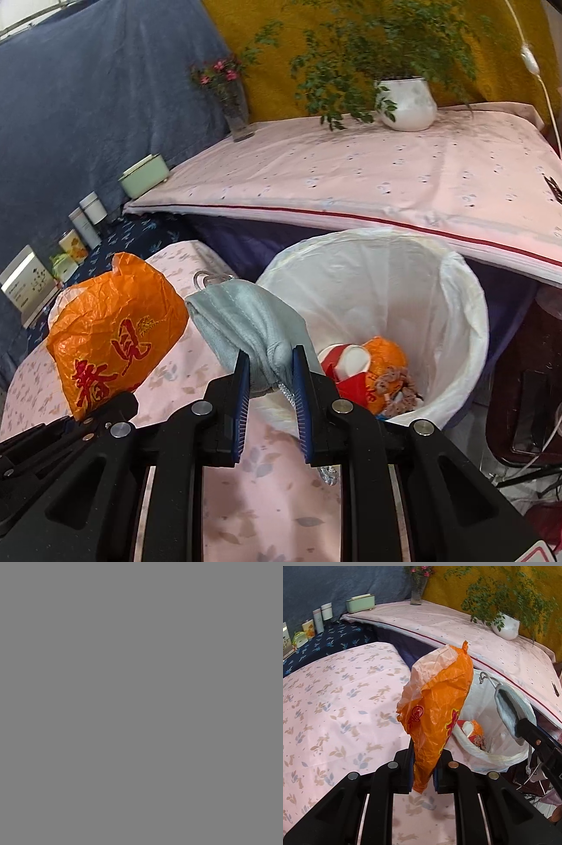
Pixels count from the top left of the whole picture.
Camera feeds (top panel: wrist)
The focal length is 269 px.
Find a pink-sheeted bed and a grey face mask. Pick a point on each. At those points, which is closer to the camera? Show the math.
Pink-sheeted bed: pixel (400, 173), depth ≈ 35.9 cm
Grey face mask: pixel (248, 320), depth ≈ 13.5 cm
Compare the depths: 13.5 < 35.9
Closer: grey face mask
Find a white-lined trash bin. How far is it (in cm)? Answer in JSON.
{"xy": [461, 303], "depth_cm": 21.2}
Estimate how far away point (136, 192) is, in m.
0.886
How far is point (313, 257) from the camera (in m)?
0.339
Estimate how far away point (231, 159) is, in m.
0.786
